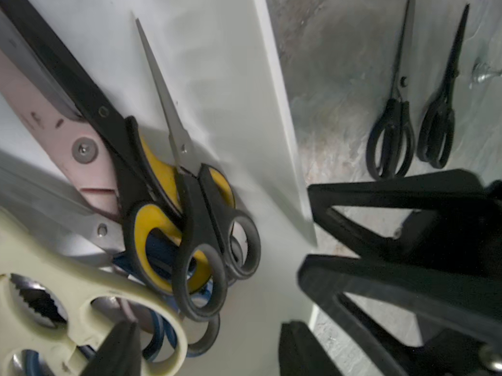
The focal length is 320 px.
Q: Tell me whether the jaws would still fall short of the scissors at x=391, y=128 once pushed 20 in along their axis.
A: no
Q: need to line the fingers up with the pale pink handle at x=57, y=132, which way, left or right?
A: left
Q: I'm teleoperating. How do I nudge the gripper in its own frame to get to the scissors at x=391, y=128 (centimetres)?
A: 17.0 to the right, then 3.0 down, then 21.8 forward
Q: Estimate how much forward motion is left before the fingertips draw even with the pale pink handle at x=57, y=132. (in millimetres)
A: 67
